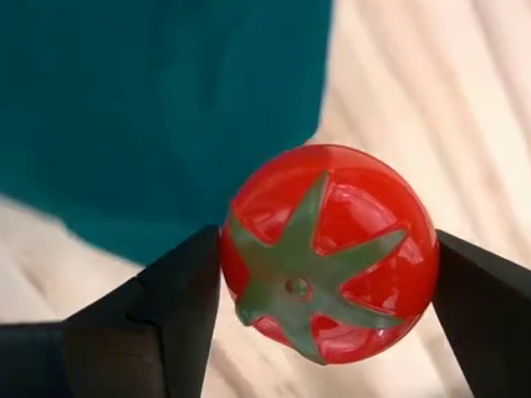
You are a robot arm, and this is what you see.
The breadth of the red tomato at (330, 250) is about 0.05 m.
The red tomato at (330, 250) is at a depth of 0.08 m.
